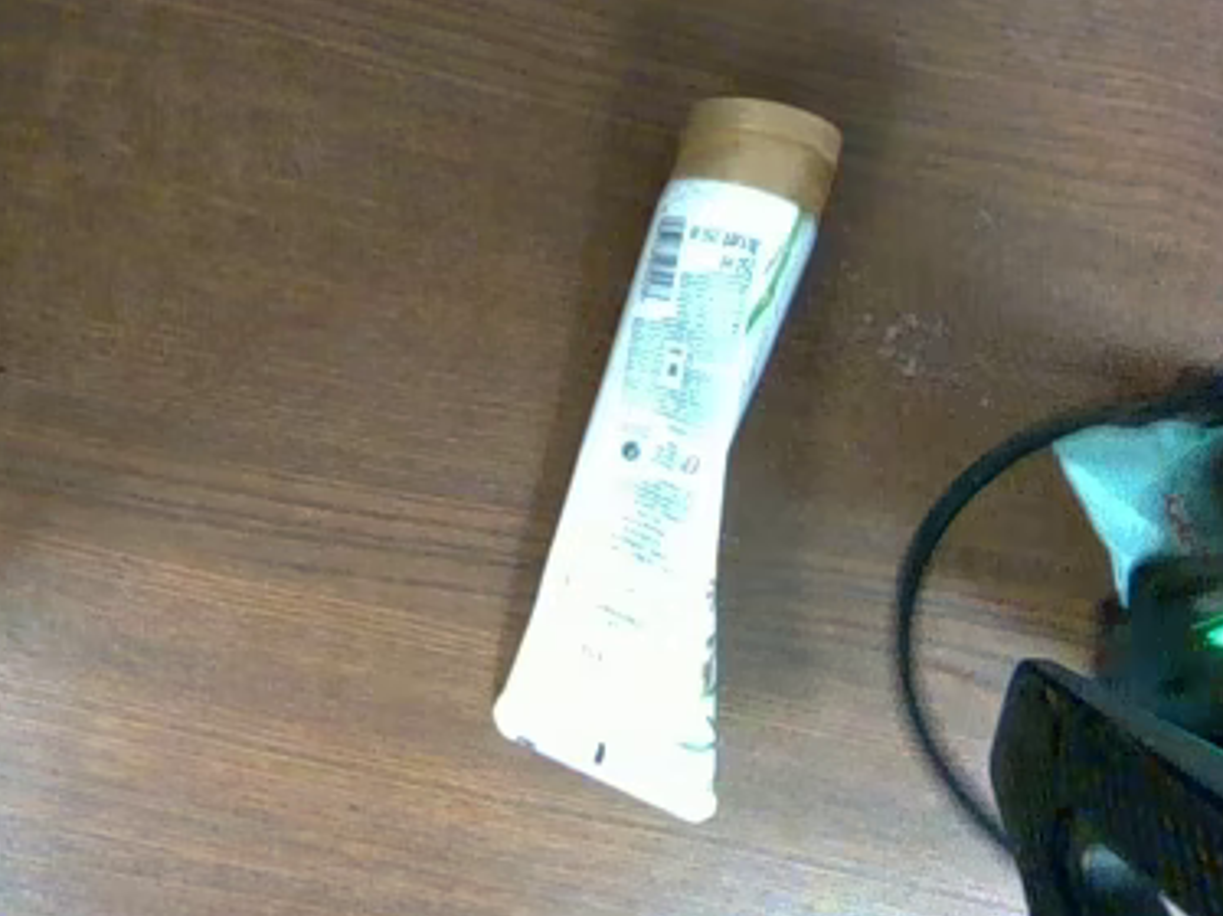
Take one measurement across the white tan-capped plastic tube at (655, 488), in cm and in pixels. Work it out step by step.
Actual size ≈ 21.2 cm
Endpoints: (600, 780), (729, 98)
Apparent size = sqrt((729 - 600)^2 + (780 - 98)^2) = 694 px
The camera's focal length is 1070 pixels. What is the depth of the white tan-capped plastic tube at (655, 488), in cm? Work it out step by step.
Depth = focal length * actual size / apparent size = 1070 * 21.2 / 694 = 32.7 cm
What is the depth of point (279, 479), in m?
0.35
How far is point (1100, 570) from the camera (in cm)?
36.0
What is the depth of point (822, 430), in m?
0.36
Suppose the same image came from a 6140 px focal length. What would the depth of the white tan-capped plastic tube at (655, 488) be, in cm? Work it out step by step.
Depth = focal length * actual size / apparent size = 6140 * 21.2 / 694 = 187.6 cm
